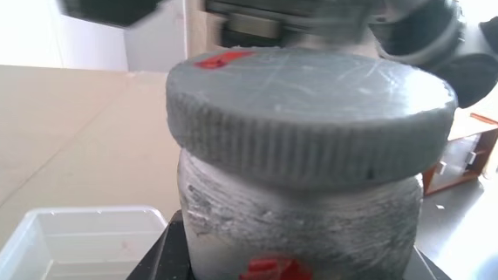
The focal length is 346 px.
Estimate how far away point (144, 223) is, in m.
0.260
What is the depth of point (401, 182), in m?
0.056
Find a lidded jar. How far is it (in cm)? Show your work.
Location: (298, 269)
Edge pixels: (184, 220), (416, 220)
Apparent size = 416 - 184 = 232 px
Real size ≈ 4.0 cm
Distance = focal length * real size / apparent size = 346 * 4.0 / 232 = 6.0 cm
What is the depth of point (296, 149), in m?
0.051
